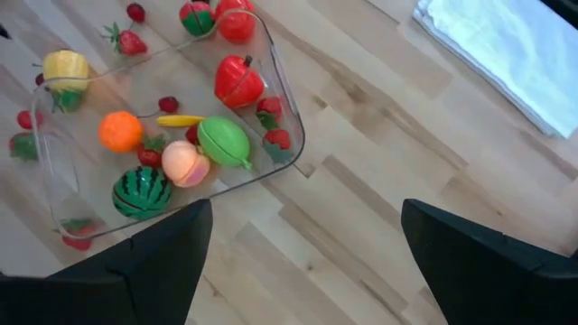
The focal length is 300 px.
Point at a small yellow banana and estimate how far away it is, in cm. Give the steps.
Position in the image: (181, 121)
Edge pixels: (156, 121), (200, 121)
Size in the image = 200 - 156 = 44 px
True size ~ 5.2 cm
Distance from the camera = focal length * true size / size in the image = 300 * 5.2 / 44 = 35.5 cm
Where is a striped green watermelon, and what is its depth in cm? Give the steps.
Position in the image: (141, 191)
Edge pixels: (113, 185), (168, 199)
Size in the image = sqrt((168 - 113)**2 + (199 - 185)**2) = 57 px
True size ~ 6.3 cm
Distance from the camera = focal length * true size / size in the image = 300 * 6.3 / 57 = 33.2 cm
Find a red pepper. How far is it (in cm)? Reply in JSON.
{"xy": [237, 83], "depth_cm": 33.6}
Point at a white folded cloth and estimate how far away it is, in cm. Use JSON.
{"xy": [506, 54], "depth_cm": 35.6}
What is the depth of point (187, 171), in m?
0.339
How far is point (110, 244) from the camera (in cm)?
37.6
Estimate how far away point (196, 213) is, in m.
0.090
